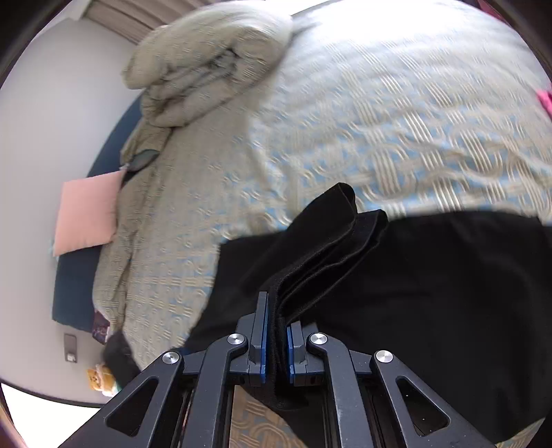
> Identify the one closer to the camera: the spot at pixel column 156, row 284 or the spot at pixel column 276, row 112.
spot at pixel column 276, row 112
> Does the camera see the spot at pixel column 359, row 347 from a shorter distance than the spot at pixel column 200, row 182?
yes
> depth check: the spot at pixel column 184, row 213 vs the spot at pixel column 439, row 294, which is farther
spot at pixel column 184, row 213
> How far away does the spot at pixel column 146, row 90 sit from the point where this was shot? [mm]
603
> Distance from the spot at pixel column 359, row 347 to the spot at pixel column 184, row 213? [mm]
478
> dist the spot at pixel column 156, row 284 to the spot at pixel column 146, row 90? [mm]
811
